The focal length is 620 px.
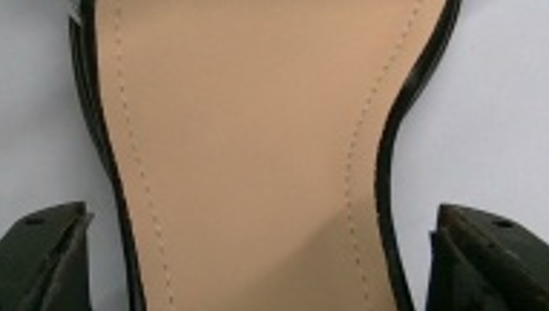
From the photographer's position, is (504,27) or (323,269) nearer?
(323,269)

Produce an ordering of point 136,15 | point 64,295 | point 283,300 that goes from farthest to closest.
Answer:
point 136,15, point 283,300, point 64,295

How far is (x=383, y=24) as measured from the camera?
5.28 inches

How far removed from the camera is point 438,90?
15.6 cm

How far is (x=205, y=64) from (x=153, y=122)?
0.02 meters

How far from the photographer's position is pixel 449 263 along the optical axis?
0.09 metres

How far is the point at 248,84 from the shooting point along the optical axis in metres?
0.12

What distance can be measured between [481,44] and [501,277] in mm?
93

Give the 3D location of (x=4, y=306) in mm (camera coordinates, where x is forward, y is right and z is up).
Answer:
(67, -31, -17)

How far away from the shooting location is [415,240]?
14.7cm

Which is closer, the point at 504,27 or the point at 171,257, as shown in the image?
the point at 171,257

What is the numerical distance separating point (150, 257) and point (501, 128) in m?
0.10

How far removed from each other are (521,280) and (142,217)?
2.23 inches

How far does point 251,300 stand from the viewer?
10.1 centimetres

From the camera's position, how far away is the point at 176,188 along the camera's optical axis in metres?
0.11

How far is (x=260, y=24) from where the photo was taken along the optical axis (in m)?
0.13

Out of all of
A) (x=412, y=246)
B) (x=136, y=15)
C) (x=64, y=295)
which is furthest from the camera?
(x=412, y=246)

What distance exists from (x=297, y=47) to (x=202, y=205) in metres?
0.04

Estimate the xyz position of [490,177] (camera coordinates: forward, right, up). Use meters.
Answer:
(0.155, 0.051, -0.006)

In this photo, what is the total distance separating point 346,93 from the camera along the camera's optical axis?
0.413 feet

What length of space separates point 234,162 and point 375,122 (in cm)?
3.0

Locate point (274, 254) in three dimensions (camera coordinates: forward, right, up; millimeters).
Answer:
(106, 0, -17)

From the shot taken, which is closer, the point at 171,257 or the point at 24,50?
the point at 171,257
